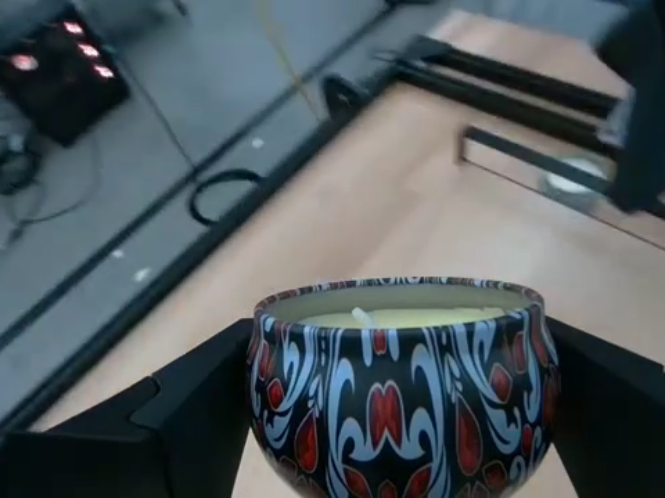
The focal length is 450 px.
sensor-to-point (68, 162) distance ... 2.06 m.
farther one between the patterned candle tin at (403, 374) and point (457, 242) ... Point (457, 242).
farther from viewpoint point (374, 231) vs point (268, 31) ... Point (268, 31).
